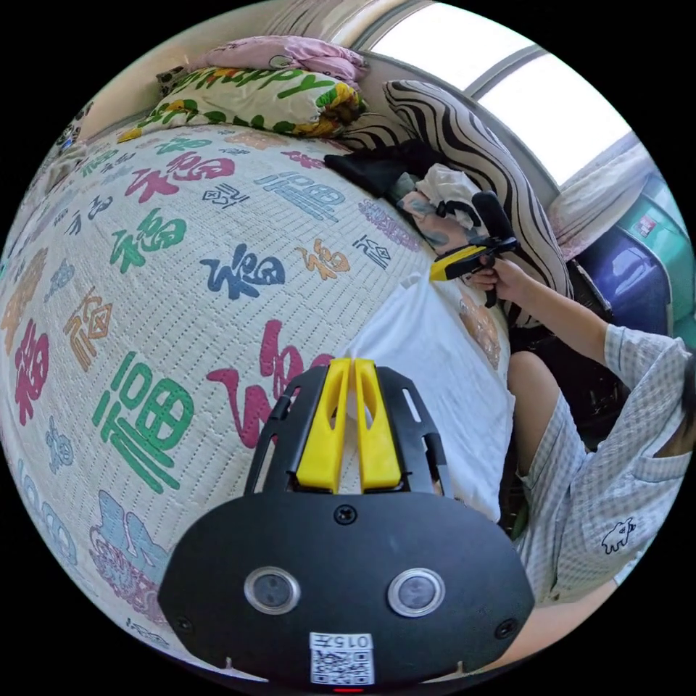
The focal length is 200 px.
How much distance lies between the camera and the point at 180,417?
12.5 centimetres

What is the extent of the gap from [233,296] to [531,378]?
670 mm

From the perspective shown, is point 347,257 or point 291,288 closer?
point 291,288

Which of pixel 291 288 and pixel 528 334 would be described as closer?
pixel 291 288

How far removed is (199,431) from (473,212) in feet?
2.075

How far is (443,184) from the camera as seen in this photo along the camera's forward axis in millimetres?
355

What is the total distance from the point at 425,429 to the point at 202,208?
0.349 meters

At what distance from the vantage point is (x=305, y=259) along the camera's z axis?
23.8 centimetres

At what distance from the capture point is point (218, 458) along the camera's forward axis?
0.130 meters

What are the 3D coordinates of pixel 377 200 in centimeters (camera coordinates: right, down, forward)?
(6.5, -38.4, 41.7)

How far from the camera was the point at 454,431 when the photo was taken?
0.814 feet

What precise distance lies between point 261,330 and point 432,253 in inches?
17.50

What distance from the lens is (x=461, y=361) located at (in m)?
0.312

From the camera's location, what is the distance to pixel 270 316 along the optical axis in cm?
19.0

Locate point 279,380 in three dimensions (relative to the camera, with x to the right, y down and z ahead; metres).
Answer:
(-0.064, 0.023, 0.175)

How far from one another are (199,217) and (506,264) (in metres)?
0.459

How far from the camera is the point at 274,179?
0.276 m

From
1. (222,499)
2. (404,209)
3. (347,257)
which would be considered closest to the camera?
(222,499)

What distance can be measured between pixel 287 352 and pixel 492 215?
36.3 cm

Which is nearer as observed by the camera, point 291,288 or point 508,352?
point 291,288

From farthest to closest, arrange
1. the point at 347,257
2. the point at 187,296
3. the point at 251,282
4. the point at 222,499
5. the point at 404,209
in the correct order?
the point at 404,209
the point at 347,257
the point at 251,282
the point at 187,296
the point at 222,499

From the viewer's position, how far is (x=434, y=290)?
36.1 centimetres

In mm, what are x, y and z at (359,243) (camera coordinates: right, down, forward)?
(13, -182, 303)
